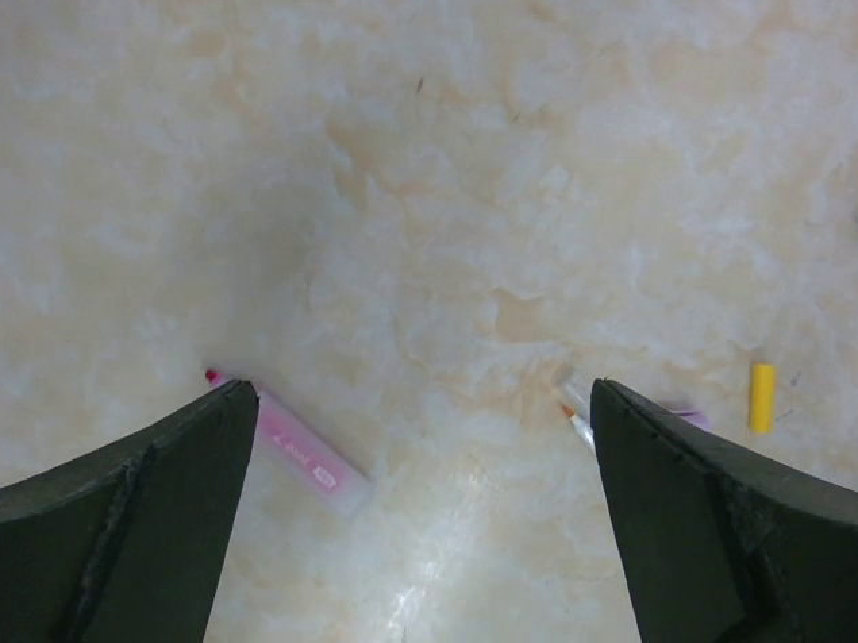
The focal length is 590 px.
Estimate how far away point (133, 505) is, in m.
0.087
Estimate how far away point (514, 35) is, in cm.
31.8
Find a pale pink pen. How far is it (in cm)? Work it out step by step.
Pixel: (287, 439)
Endpoints: (290, 472), (318, 437)
Apparent span = √((318 − 290)² + (472 − 437)²) = 45 px
Real span ≈ 2.2 cm
Depth = focal length × real span ÷ apparent span = 590 × 2.2 ÷ 45 = 28.8 cm
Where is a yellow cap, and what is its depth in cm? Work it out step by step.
Pixel: (764, 373)
Endpoints: (759, 433), (764, 364)
Apparent span = √((764 − 759)² + (433 − 364)²) = 69 px
Real span ≈ 4.2 cm
Depth = focal length × real span ÷ apparent span = 590 × 4.2 ÷ 69 = 35.9 cm
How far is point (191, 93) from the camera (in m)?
0.283
